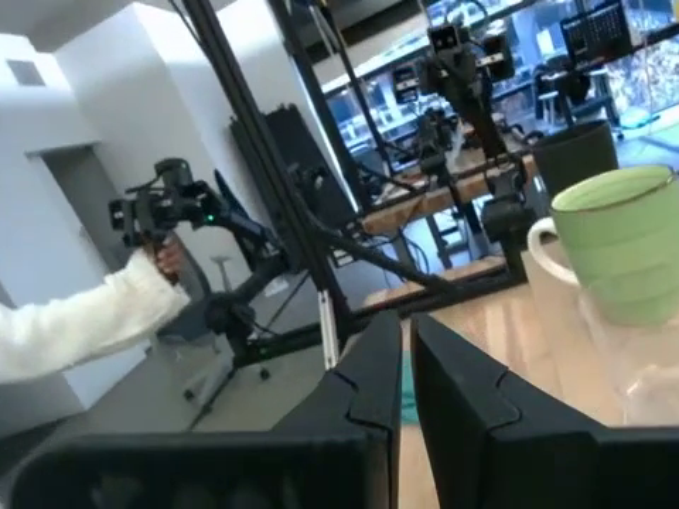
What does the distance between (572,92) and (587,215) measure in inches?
157.27

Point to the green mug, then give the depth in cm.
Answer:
(623, 248), 30.2 cm

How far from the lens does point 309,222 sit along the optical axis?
0.87 m

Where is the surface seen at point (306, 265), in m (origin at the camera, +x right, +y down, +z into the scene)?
(-0.062, 0.020, 0.894)

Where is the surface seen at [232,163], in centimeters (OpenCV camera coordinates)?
(-94.2, -81.2, 416.4)

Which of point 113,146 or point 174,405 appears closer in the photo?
point 174,405

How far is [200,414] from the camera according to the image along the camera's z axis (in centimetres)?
271.5

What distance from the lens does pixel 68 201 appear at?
3885mm

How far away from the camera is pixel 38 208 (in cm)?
363.8

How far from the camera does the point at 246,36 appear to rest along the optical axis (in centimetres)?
388.6

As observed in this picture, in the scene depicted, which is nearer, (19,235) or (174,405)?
(174,405)

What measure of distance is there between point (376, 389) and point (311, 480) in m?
0.03

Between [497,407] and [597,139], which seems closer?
[497,407]

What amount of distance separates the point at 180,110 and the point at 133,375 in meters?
2.21

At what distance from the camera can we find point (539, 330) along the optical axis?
0.65 meters

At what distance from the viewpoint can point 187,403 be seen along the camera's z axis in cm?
290.1

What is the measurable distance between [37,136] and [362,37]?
3073 mm

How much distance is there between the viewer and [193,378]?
10.396ft
